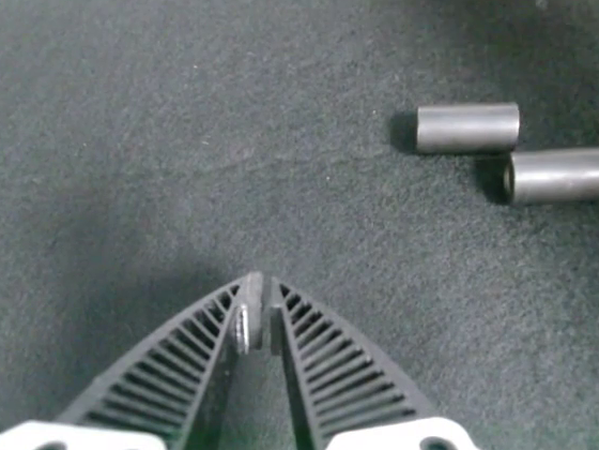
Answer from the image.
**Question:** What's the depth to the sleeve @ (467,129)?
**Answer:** 17 cm.

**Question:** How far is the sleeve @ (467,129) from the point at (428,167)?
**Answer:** 2 cm.

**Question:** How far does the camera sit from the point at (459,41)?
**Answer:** 20 cm.

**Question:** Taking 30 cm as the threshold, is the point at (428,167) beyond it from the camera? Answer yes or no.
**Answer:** No.

